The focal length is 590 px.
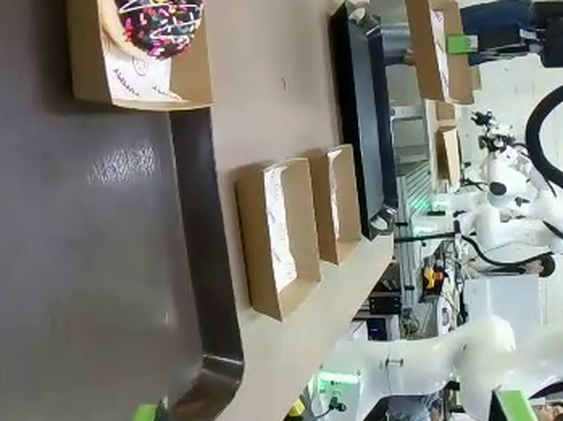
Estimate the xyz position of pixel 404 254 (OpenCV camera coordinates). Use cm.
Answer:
(57.3, 20.5, 269.0)

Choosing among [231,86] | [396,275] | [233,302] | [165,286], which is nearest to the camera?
[165,286]

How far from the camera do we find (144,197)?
0.39 metres

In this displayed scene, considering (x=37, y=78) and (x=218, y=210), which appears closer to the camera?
(x=37, y=78)

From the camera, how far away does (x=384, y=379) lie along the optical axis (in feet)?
3.60

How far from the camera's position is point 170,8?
0.36m

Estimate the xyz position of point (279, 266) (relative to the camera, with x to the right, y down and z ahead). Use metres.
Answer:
(-0.002, 0.060, 0.616)

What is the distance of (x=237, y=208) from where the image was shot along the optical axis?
0.54 meters

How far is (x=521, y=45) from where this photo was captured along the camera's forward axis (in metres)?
0.68

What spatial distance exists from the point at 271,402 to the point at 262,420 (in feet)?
0.10

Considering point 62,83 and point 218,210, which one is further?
point 218,210

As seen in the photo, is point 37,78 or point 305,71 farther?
point 305,71

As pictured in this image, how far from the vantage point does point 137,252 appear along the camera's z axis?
0.38 metres

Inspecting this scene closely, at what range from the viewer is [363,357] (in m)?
1.12

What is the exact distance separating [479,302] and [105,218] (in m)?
2.86

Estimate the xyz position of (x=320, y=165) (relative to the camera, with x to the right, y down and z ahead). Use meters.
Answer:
(0.047, -0.056, 0.715)

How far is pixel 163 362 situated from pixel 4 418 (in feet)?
0.49

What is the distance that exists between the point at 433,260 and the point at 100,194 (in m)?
2.72

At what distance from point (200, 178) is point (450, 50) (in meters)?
0.38

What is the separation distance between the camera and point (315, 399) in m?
1.08

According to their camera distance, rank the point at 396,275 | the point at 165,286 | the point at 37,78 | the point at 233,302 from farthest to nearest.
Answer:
the point at 396,275 → the point at 233,302 → the point at 165,286 → the point at 37,78

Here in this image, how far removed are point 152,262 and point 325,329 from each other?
39.9 centimetres

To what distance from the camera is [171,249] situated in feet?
1.38
